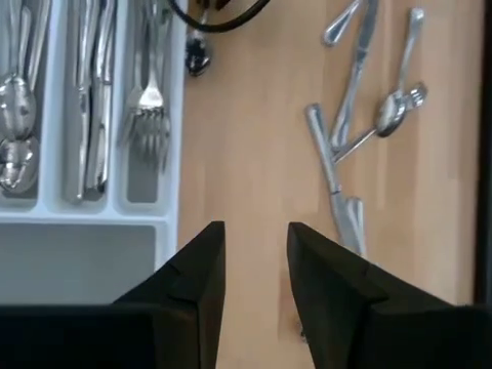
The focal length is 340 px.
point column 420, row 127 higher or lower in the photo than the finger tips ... higher
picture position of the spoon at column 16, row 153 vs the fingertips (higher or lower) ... higher
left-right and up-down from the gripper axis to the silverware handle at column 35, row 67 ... left: 7.7 inches / up: 2.0 inches
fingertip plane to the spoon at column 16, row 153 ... 8.0 inches
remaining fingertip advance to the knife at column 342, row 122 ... 12.5 inches
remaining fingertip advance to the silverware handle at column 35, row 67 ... 9.8 inches
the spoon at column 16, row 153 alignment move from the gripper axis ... left: 8.0 inches / down: 1.0 inches
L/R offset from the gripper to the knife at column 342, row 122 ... right: 5.3 inches
